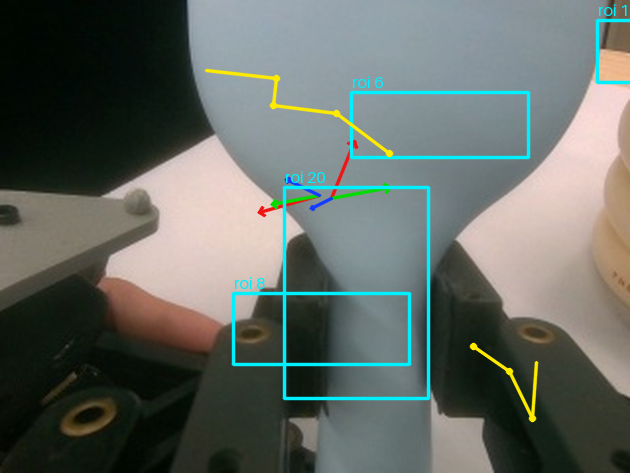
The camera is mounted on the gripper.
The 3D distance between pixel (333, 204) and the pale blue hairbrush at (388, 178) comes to 11 millimetres.
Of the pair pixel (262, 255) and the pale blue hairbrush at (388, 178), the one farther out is pixel (262, 255).
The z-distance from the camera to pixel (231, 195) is 361 millimetres.
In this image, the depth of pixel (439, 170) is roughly 73 millimetres.
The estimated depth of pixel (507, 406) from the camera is 67 millimetres.
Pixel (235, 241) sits 317 millimetres from the camera.
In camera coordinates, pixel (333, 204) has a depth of 80 millimetres.
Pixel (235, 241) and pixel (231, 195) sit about 58 millimetres from each other.
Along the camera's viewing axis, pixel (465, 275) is 80 millimetres out.
